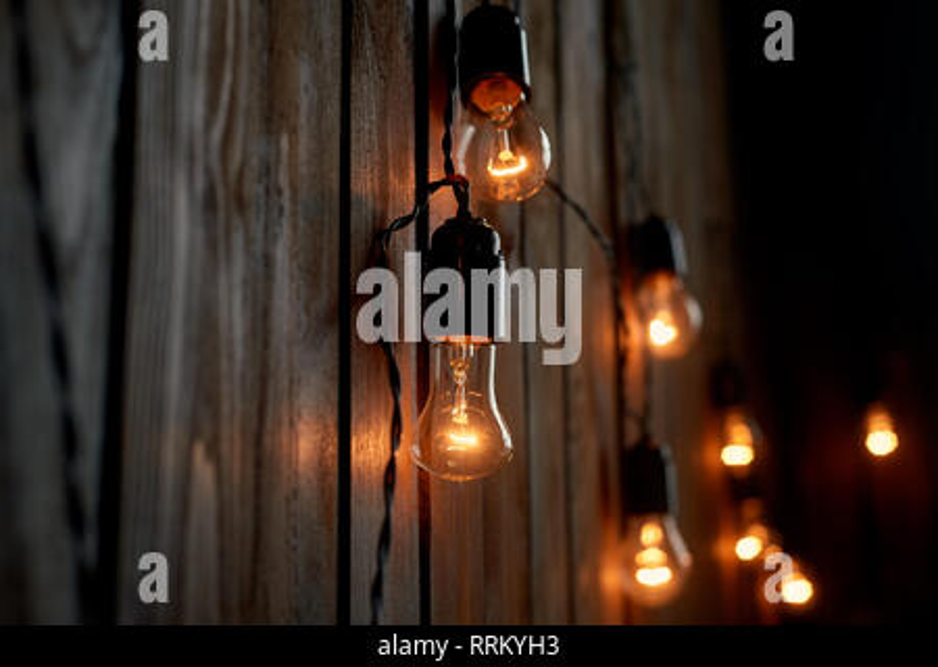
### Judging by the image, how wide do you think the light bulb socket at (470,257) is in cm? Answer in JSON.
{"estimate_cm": 4.7}

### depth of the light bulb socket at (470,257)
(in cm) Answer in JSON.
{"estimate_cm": 55.2}

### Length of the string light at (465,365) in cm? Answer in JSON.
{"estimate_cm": 15.2}

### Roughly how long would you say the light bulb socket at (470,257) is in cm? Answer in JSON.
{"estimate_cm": 7.2}

